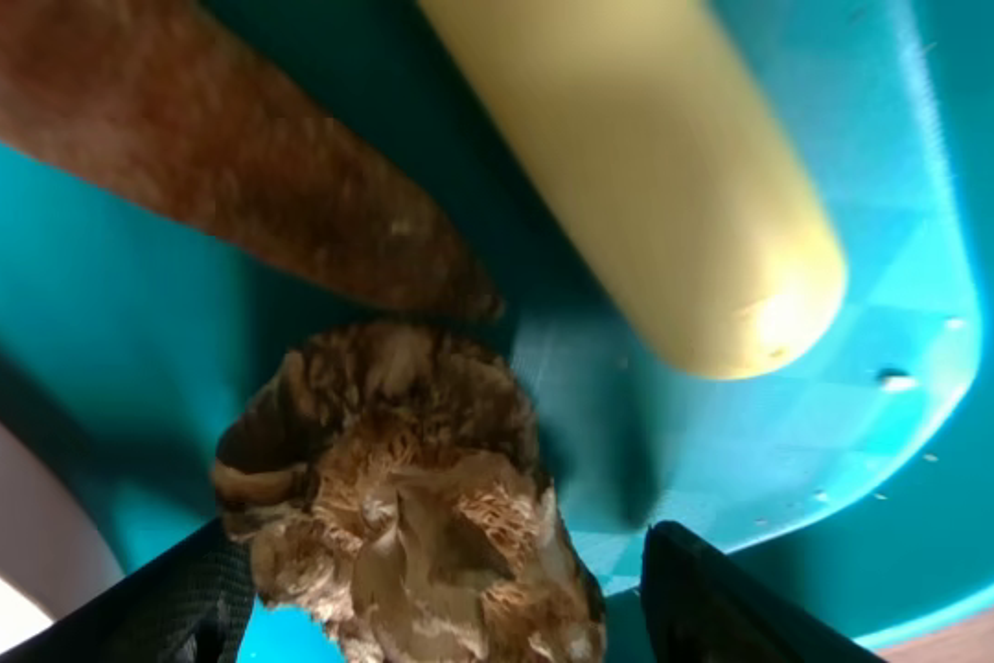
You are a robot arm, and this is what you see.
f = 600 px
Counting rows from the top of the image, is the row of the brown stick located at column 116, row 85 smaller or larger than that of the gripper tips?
Smaller.
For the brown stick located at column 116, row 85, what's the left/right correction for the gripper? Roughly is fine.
Left: 0.02 meters.
